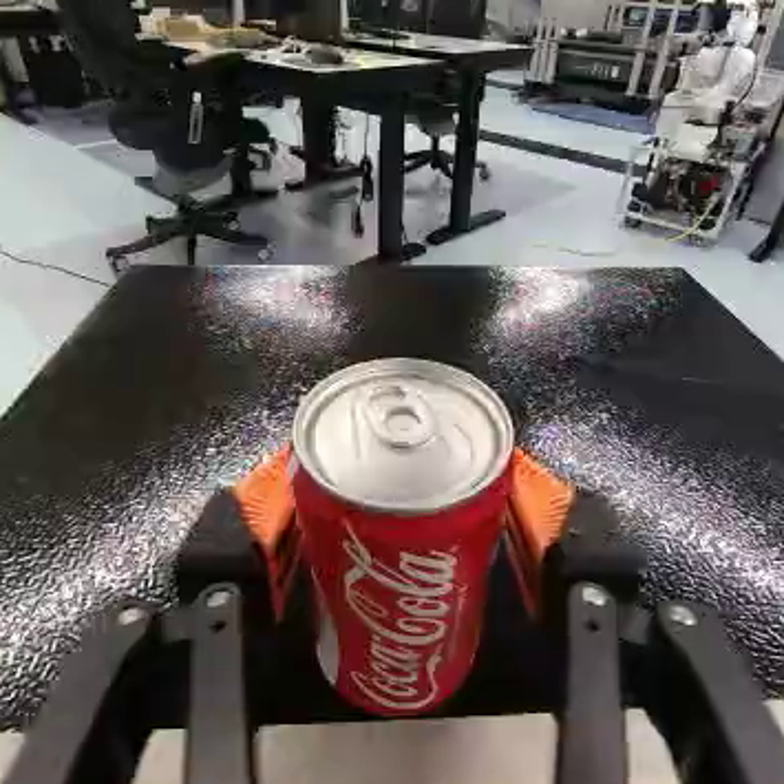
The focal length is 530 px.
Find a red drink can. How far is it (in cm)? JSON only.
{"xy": [405, 442], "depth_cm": 12.5}
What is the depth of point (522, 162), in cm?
375.0
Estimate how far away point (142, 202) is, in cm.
275.4
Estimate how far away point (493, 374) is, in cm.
31.9
